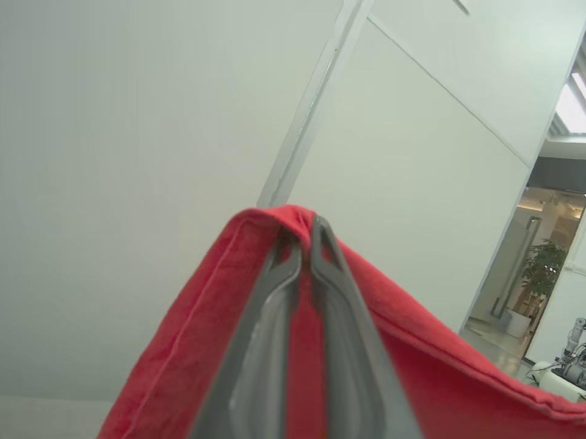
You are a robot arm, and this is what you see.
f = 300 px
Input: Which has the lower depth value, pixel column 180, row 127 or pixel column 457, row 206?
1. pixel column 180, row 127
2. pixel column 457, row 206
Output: 1
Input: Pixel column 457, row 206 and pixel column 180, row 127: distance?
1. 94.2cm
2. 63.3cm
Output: 1
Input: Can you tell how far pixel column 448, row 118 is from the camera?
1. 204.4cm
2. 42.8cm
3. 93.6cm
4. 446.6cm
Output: 3
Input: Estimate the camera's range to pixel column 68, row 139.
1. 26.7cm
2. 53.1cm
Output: 2
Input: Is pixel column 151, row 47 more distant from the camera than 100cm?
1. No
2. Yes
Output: 1
